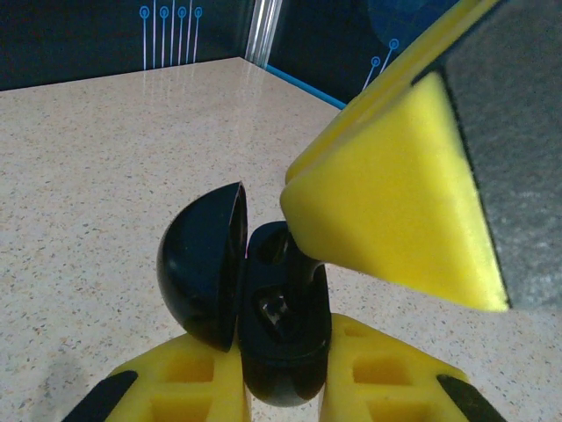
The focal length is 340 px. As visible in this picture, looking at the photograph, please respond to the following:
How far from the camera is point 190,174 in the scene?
0.385m

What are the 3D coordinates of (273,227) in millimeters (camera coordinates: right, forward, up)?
(-2, 97, -5)

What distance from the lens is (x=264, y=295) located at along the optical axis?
0.249 ft

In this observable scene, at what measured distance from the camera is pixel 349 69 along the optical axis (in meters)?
0.674

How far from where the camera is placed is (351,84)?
683 mm

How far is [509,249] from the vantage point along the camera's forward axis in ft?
0.144

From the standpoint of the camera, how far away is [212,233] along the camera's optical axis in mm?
72

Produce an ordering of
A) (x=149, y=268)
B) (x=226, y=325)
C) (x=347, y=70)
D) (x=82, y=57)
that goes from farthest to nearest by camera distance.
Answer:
(x=347, y=70), (x=82, y=57), (x=149, y=268), (x=226, y=325)

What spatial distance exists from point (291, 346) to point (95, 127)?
1.394 feet

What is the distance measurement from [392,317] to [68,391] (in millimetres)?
249

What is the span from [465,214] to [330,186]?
2.0 cm

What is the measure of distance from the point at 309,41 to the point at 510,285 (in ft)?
2.432

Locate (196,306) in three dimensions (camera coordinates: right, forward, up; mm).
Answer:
(-15, 61, -17)

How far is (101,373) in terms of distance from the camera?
0.697ft

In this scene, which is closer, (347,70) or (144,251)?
(144,251)

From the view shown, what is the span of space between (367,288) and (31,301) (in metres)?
0.270

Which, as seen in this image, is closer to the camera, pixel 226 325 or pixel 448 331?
pixel 226 325

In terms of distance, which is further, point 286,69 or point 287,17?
point 286,69

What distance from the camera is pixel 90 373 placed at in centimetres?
21.0

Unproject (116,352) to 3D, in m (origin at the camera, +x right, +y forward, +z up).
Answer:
(-0.109, 0.223, -0.094)

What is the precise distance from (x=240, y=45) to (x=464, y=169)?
0.769m

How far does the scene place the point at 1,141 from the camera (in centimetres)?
34.6

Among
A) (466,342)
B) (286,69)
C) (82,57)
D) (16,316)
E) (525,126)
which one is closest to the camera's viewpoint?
(525,126)
